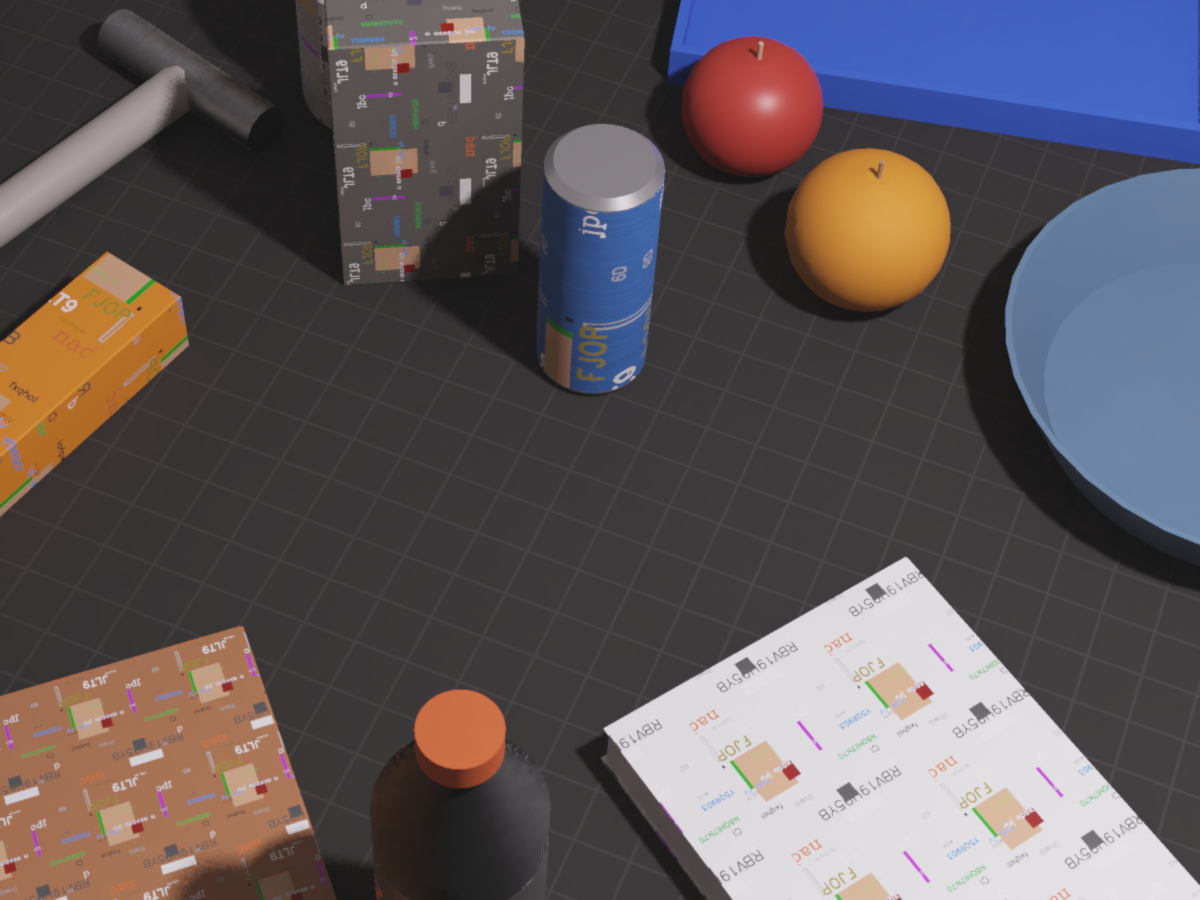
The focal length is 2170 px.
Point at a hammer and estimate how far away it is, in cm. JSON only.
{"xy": [137, 119], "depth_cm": 110.1}
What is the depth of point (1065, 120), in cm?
114.2
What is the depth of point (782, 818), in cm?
87.7
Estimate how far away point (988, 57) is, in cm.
118.8
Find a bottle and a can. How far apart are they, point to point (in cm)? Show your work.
Bottle: at (460, 810), depth ~ 72.8 cm
Can: at (597, 256), depth ~ 95.4 cm
Difference across the image ~ 21.1 cm
Depth difference = 95.4 - 72.8 = 22.6 cm
Straight-line distance = sqrt(difference across the image**2 + depth difference**2) = sqrt(21.1**2 + 22.6**2) = 30.9 cm
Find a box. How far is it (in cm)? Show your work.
Pixel: (426, 136)
Opposite edges: (334, 142), (521, 130)
Size in pixels = sqrt((521 - 334)**2 + (142 - 130)**2) = 187 px
Actual size ~ 8.6 cm
Distance from the camera = focal length * actual size / size in pixels = 2170 * 8.6 / 187 = 99.8 cm
